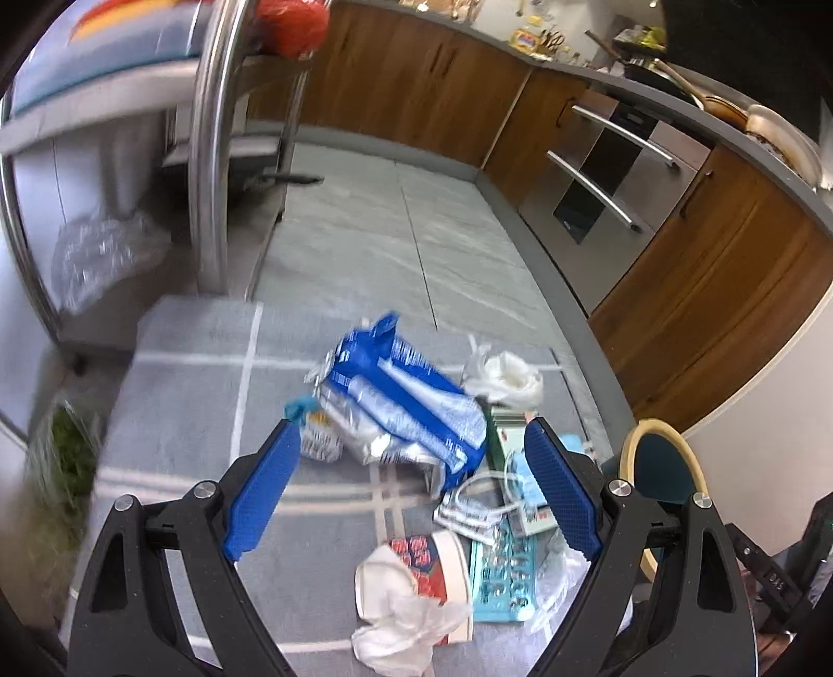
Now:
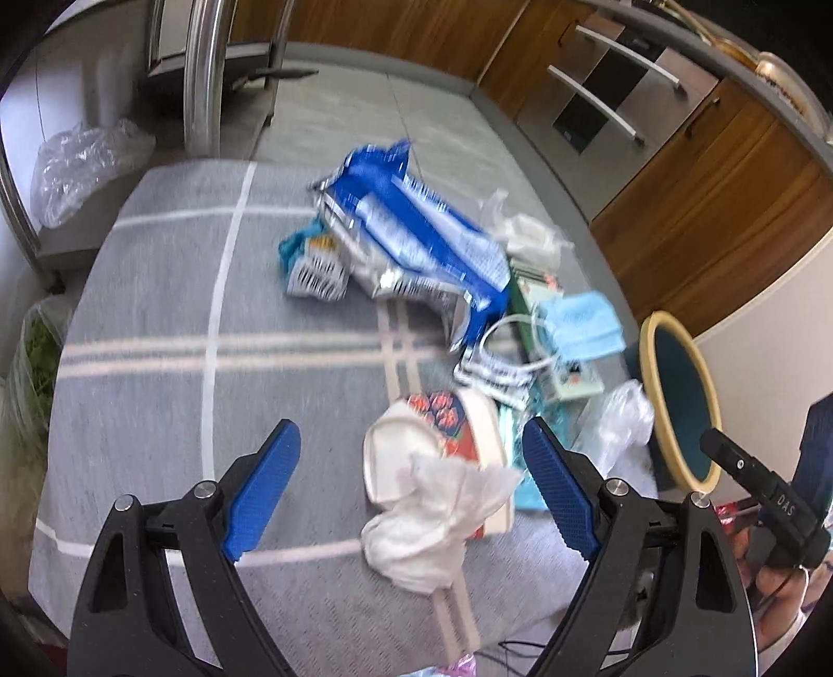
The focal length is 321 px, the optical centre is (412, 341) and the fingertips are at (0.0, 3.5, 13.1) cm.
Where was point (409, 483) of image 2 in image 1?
[387, 609]
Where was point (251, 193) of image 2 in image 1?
[259, 341]
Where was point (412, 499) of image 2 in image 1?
[389, 619]
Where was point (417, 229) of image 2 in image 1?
[402, 401]
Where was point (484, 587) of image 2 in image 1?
[451, 675]
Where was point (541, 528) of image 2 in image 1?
[504, 633]
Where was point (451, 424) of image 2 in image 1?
[425, 562]
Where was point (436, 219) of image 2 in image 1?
[417, 393]
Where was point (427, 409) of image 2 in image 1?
[406, 551]
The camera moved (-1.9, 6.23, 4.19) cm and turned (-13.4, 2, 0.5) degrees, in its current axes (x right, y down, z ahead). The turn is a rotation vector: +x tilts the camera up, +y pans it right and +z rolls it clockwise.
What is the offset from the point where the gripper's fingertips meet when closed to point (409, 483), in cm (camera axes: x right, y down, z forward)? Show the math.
In image 1: (387, 609)
Lens distortion: too large to triangulate
Depth ≈ 14.5 cm
Right of the camera ≈ -0.2 cm
Down from the camera ≈ 6.9 cm
From the fingertips = (right, down, depth) − fingertips = (-0.2, 6.9, 14.5) − (0.0, 3.5, 13.1) = (-0.2, 3.4, 1.4) cm
If I closed now, would that point be between the fingertips? no
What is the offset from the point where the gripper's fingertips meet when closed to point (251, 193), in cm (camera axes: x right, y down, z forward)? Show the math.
In image 1: (259, 341)
Lens distortion: too large to triangulate
Depth ≈ 22.4 cm
Right of the camera ≈ -13.5 cm
Down from the camera ≈ -12.4 cm
From the fingertips = (right, down, depth) − fingertips = (-13.5, -12.4, 22.4) − (0.0, 3.5, 13.1) = (-13.5, -15.9, 9.3) cm
If I closed now, would that point be between the fingertips? no
